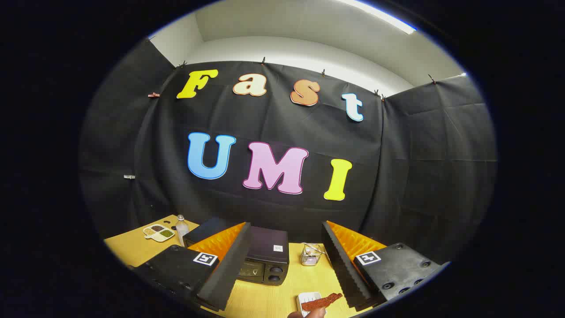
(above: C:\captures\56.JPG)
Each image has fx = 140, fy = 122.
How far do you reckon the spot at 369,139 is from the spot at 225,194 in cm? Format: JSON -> {"value_cm": 103.8}
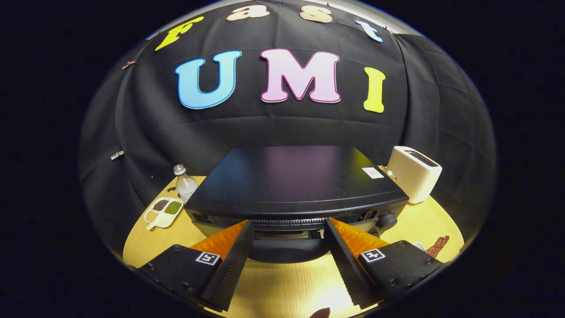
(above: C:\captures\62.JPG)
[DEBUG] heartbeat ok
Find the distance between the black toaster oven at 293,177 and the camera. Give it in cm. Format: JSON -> {"value_cm": 20.8}
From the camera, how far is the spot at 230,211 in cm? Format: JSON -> {"value_cm": 14.5}
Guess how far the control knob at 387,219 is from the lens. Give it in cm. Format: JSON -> {"value_cm": 15.6}
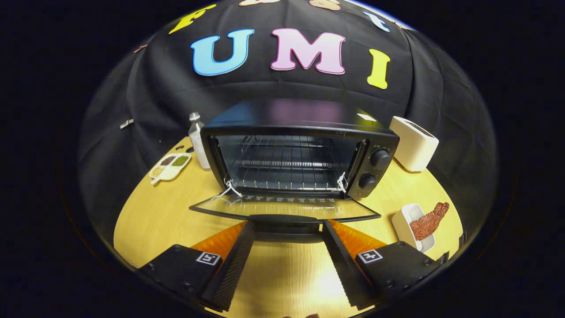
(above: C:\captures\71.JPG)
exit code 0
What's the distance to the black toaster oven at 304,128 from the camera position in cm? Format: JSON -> {"value_cm": 18.5}
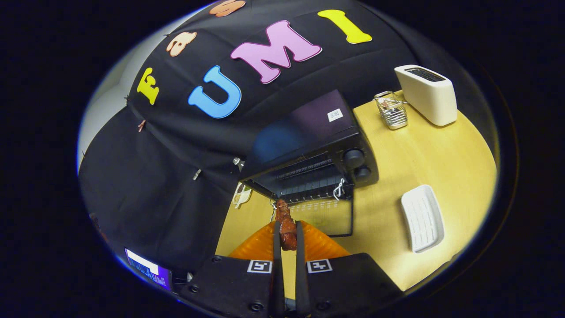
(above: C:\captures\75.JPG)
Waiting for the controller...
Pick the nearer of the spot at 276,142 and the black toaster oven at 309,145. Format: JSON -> {"value": "black toaster oven at 309,145"}
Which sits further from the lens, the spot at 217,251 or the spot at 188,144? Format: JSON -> {"value": "spot at 188,144"}
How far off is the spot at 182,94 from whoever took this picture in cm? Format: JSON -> {"value_cm": 59.2}
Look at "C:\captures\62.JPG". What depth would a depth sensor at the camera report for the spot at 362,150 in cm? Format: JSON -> {"value_cm": 69.3}
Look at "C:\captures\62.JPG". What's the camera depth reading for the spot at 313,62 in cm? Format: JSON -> {"value_cm": 45.2}
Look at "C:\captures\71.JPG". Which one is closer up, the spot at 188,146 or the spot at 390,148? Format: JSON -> {"value": "spot at 390,148"}
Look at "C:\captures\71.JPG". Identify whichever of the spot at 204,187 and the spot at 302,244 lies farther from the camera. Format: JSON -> {"value": "spot at 204,187"}
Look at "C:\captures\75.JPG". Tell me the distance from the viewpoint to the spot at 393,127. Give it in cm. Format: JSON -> {"value_cm": 34.3}
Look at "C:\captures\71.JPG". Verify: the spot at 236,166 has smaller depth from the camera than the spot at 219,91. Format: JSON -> {"value": true}
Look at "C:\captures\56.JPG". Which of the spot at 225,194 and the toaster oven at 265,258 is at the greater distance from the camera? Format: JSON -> {"value": "spot at 225,194"}
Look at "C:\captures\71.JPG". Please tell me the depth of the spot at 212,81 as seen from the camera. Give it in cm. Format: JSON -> {"value_cm": 49.0}
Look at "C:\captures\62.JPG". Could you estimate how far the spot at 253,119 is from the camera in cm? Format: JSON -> {"value_cm": 55.8}
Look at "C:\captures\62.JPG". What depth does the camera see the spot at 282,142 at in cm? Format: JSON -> {"value_cm": 62.3}
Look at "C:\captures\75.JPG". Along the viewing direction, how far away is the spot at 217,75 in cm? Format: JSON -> {"value_cm": 53.1}
